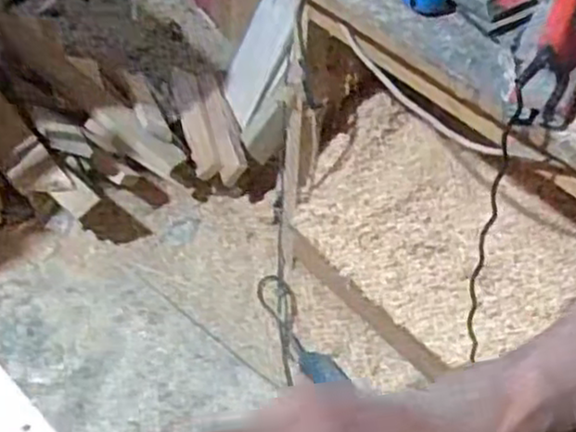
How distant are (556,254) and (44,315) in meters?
1.05

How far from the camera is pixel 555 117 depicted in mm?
914

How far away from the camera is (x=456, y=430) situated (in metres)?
0.32

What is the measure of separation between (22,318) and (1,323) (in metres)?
0.04

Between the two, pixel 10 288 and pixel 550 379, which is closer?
pixel 550 379

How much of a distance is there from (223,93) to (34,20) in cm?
72.0

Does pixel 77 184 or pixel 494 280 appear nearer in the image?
pixel 494 280

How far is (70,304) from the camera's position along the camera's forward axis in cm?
162.9

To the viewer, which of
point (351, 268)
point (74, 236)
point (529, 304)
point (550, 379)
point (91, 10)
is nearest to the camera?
point (550, 379)

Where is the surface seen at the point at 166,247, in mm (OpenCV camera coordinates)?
(-286, 75, 1783)

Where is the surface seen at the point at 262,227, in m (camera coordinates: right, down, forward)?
(-0.059, 0.029, 1.819)

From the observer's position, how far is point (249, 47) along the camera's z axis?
5.990 ft

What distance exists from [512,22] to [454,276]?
0.51 meters

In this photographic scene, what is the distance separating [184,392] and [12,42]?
91.9cm

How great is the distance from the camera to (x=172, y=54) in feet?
7.80

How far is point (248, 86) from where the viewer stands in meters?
1.91

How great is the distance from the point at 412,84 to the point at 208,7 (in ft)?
5.08

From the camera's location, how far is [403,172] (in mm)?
1457

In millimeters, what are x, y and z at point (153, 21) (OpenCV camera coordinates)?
(-396, -580, 2262)

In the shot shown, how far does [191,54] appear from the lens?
238.0 cm

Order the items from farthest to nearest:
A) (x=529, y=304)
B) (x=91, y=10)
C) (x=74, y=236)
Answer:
(x=91, y=10), (x=74, y=236), (x=529, y=304)

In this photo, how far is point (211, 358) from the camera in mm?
1552

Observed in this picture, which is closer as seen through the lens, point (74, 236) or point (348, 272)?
point (348, 272)
